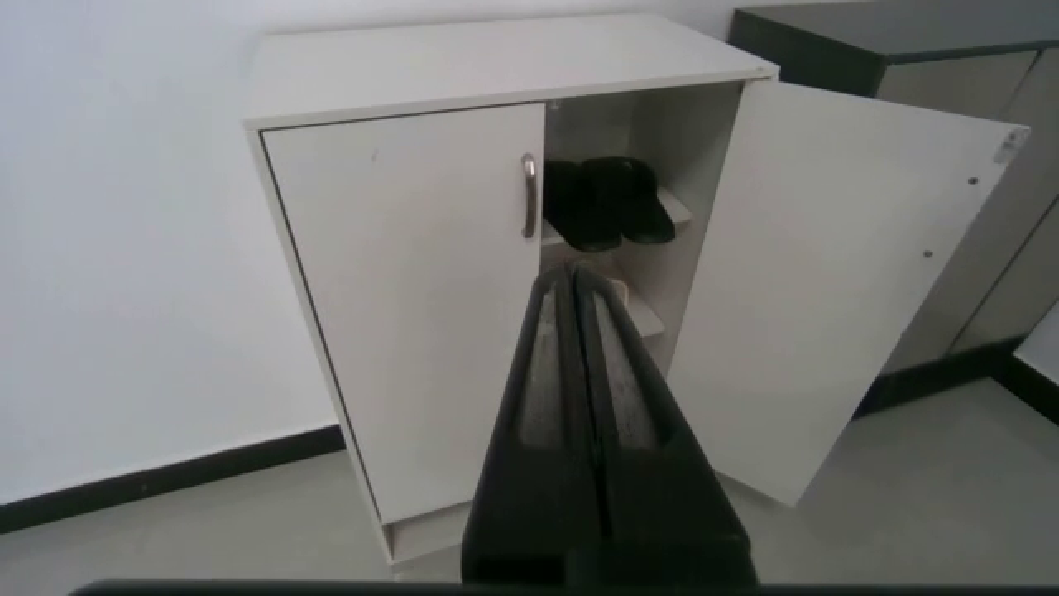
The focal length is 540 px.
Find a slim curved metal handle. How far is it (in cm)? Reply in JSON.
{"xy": [530, 196], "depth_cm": 48.2}
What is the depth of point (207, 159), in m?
0.628
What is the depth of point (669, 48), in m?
0.528
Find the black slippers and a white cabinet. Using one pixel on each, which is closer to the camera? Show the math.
Black slippers: at (609, 199), depth ≈ 66.5 cm
White cabinet: at (480, 67), depth ≈ 47.3 cm
Compare the depths: 47.3 < 66.5
Closer: white cabinet
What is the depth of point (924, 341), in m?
0.986
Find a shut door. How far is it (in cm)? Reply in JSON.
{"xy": [406, 298], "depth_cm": 51.2}
